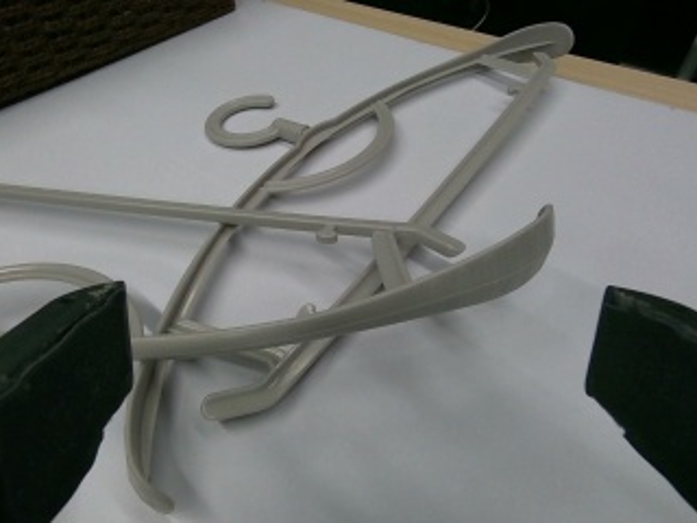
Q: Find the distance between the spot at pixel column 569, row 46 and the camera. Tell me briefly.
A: It's 15.1 inches away.
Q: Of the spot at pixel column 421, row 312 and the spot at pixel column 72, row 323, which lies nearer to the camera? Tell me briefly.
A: The spot at pixel column 72, row 323 is in front.
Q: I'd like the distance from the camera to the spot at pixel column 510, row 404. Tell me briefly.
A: Close to 7.4 inches.
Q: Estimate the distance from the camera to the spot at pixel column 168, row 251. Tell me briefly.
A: About 9.7 inches from the camera.
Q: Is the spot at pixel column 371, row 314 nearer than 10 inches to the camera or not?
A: Yes
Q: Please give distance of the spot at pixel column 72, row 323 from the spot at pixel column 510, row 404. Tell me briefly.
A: Roughly 6.5 inches.
